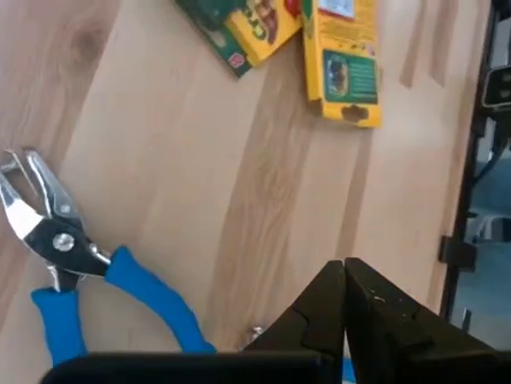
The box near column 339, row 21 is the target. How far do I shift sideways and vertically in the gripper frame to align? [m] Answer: right: 0.008 m, up: 0.091 m
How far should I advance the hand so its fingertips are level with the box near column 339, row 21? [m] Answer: ~0.189 m
